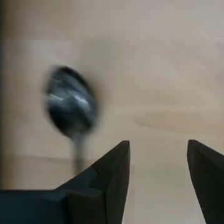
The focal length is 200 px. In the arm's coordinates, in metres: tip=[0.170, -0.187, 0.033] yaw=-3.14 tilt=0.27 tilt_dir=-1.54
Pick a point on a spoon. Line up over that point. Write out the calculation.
Spoon: pixel (71, 109)
Going straight down, the gripper lands at: (150, 131)
Error right in the image ≈ -0.058 m
Error up in the image ≈ 0.020 m
Image right, in the arm's axes = (cos(yaw), sin(yaw)) = (cos(-3.14), sin(-3.14)) = (-1.000, -0.002)
Image up, in the arm's axes = (-sin(yaw), cos(yaw)) = (0.002, -1.000)
Move = error right * image right + error up * image up = -0.058 * (-1.000, -0.002) + 0.020 * (0.002, -1.000) = (0.058, -0.020) m
Target = tip + move = (0.170, -0.187) + (0.058, -0.020) = (0.228, -0.207) m
Distance to move = sqrt(0.058^2 + (-0.020)^2) = 0.061 m
Already lined up (within 0.02 m)? 0.061 >= 0.02, so no
